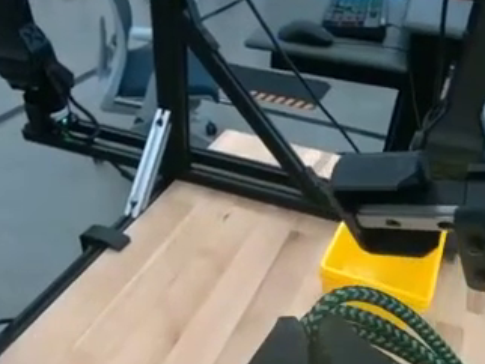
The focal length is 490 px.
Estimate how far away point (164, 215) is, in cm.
66.8
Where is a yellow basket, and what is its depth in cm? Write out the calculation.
Location: (401, 276)
Edges: (326, 251), (437, 273)
Size in pixels = sqrt((437 - 326)**2 + (273 - 251)**2) = 113 px
Physical size ~ 11.8 cm
Depth = focal length * physical size / size in pixels = 490 * 11.8 / 113 = 51.2 cm
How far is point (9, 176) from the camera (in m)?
2.290
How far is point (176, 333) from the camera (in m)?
0.511
